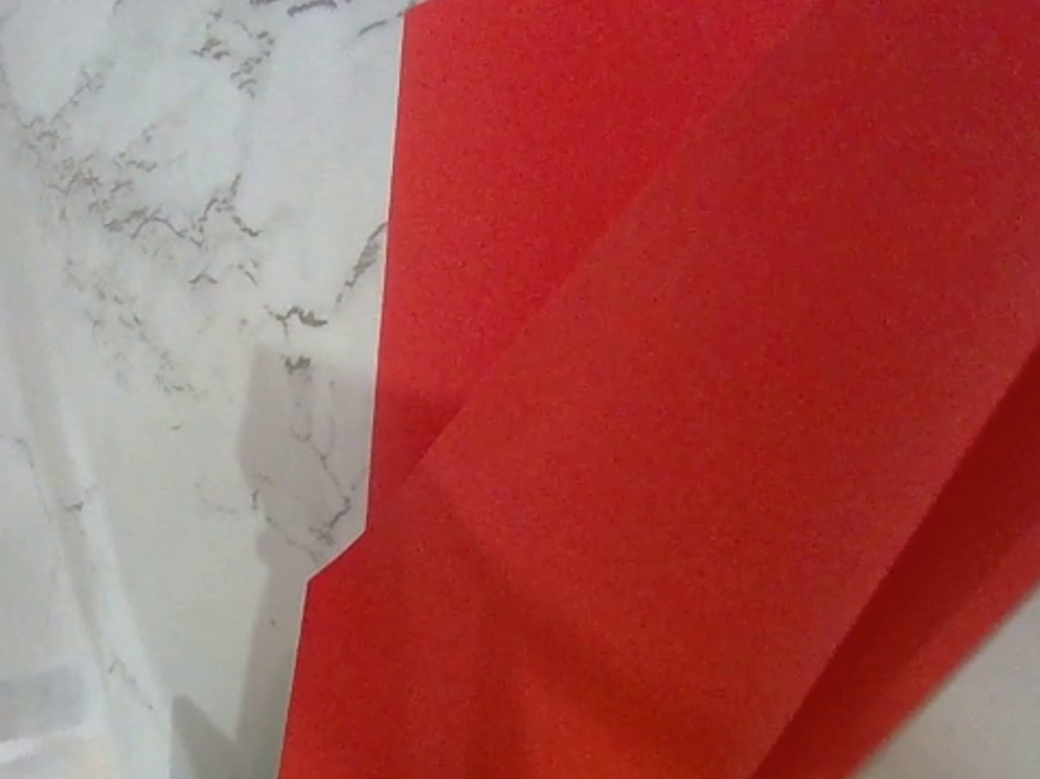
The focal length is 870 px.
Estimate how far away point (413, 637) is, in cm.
9.6
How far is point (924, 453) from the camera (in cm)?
5.8
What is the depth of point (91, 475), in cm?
19.5
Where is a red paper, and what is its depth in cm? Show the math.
Position in the image: (597, 602)
Endpoints: (527, 330), (881, 593)
Span in pixels = sqrt((881 - 527)**2 + (593 - 330)**2) = 441 px
Actual span ~ 3.8 cm
Depth = focal length * actual span / span in pixels = 870 * 3.8 / 441 = 7.5 cm
